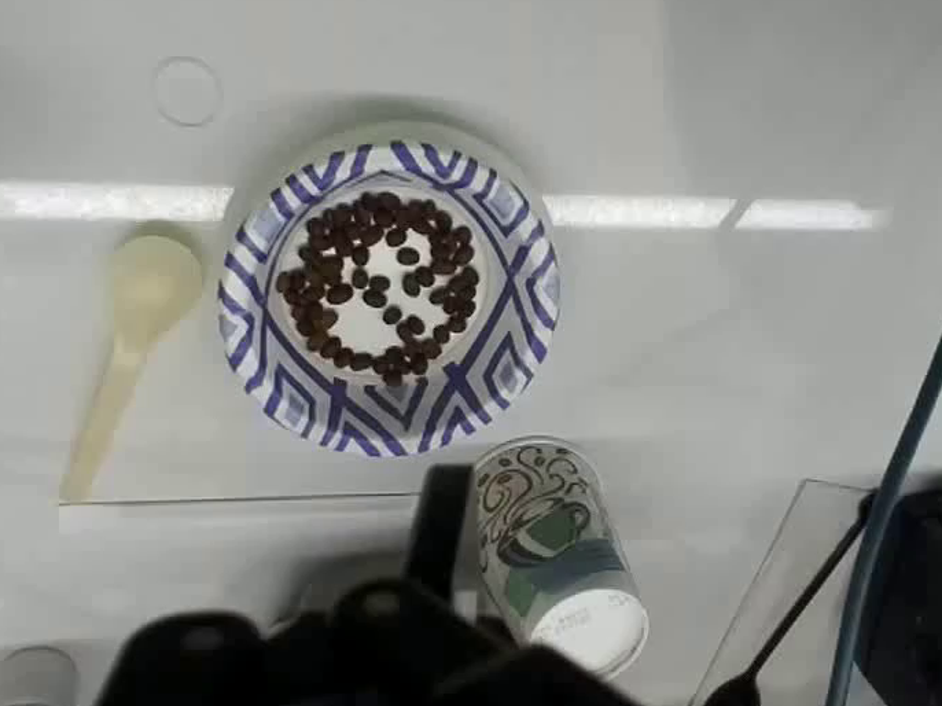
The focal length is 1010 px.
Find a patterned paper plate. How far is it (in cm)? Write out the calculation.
Position in the image: (337, 407)
Edges: (270, 417), (514, 173)
Apparent span = √((514 − 270)² + (417 − 173)²) = 345 px
Physical span ≈ 15.2 cm
Depth = focal length × physical span ÷ apparent span = 1010 × 15.2 ÷ 345 = 44.5 cm
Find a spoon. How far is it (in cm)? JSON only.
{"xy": [153, 269], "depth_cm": 44.6}
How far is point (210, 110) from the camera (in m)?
0.426
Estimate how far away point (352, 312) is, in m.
0.476
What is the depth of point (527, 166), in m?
0.473
